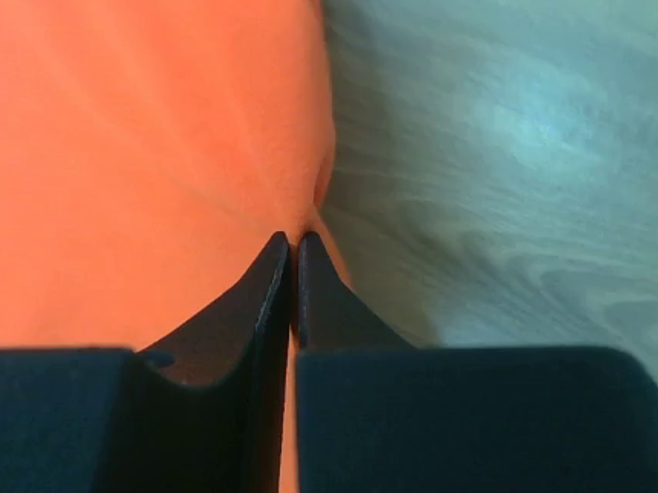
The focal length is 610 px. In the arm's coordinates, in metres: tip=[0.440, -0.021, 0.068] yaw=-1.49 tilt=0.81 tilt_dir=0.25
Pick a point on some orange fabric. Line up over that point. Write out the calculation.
Orange fabric: pixel (77, 98)
Spot straight below the gripper: (327, 215)
Gap right in the picture ≈ -0.088 m
Gap up in the picture ≈ 0.039 m
Picture right, in the arm's axes = (cos(yaw), sin(yaw)) = (cos(-1.49), sin(-1.49)) = (0.081, -0.997)
Picture up, in the arm's axes = (-sin(yaw), cos(yaw)) = (0.997, 0.081)
Move = gap right · picture right + gap up · picture up = -0.088 · (0.081, -0.997) + 0.039 · (0.997, 0.081) = (0.032, 0.091) m
Goal = tip + move = (0.440, -0.021) + (0.032, 0.091) = (0.472, 0.070) m
Length of the move = √(0.032² + 0.091²) = 0.096 m
Lined up already (within 0.02 m)? 0.096 ≥ 0.02, so no
